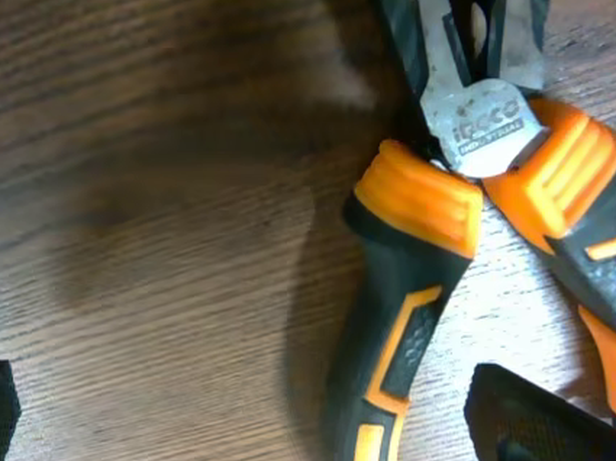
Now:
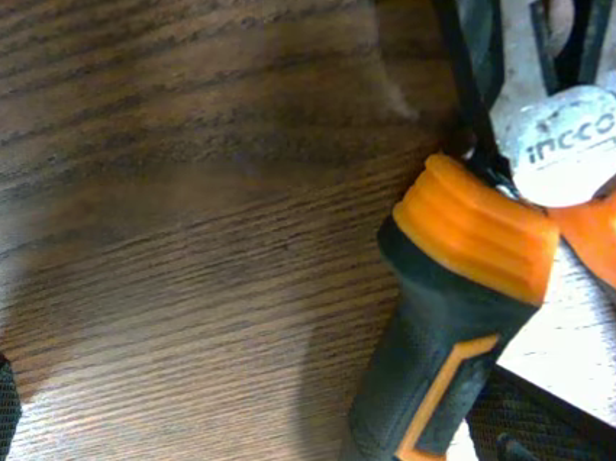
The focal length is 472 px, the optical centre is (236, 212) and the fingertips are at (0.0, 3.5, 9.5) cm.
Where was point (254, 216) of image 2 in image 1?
[241, 197]
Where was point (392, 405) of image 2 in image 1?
[359, 355]
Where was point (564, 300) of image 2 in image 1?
[508, 267]
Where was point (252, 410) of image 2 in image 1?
[244, 374]
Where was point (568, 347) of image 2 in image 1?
[515, 309]
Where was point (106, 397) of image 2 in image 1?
[114, 364]
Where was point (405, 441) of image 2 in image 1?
[371, 384]
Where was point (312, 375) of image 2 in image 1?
[294, 340]
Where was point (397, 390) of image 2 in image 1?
[363, 341]
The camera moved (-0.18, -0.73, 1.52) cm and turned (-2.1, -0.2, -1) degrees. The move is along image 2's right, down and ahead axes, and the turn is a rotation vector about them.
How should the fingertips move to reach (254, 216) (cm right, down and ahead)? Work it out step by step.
In image 1: (241, 197)
Lens distortion: small
Without the rotation = (241, 197) rotated by (2.1, 0.2, 1) degrees = (243, 180)
Parallax in y = 180 - 216 = -36 px
Pixels from centre = 180 - 212 = -32 px
Depth = (focal length * move down - pixels from centre * move ahead) / parallax = (472 * (-0.73) - (-32) * 1.52) / (-36) = (-344.56 - (-48.64)) / (-36) = -295.92 / (-36) = 8.2 cm
Right of the camera = (x - centre x) * depth / focal length = (254 - 236) * 8.2 / 472 = 0.3 cm
Down from the camera = (y - centre y) * depth / focal length = (216 - 212) * 8.2 / 472 = 0.1 cm
From the fingertips = (right, down, depth) - fingertips = (0.3, 0.1, 8.2) - (0.0, 3.5, 9.5) = (0.3, -3.4, -1.3) cm
Between the fingers? no
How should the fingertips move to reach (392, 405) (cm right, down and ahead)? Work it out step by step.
In image 1: (359, 355)
Lens distortion: small
Without the rotation = (359, 355) rotated by (2.1, 0.2, 1) degrees = (357, 339)
Parallax in y = 339 - 405 = -66 px
Pixels from centre = 339 - 212 = 127 px
Depth = (focal length * move down - pixels from centre * move ahead) / parallax = (472 * (-0.73) - 127 * 1.52) / (-66) = (-344.56 - 193.04) / (-66) = -537.6 / (-66) = 8.1 cm
Right of the camera = (x - centre x) * depth / focal length = (392 - 236) * 8.1 / 472 = 2.7 cm
Down from the camera = (y - centre y) * depth / focal length = (405 - 212) * 8.1 / 472 = 3.3 cm
From the fingertips = (right, down, depth) - fingertips = (2.7, 3.3, 8.1) - (0.0, 3.5, 9.5) = (2.7, -0.2, -1.4) cm
Between the fingers? maybe
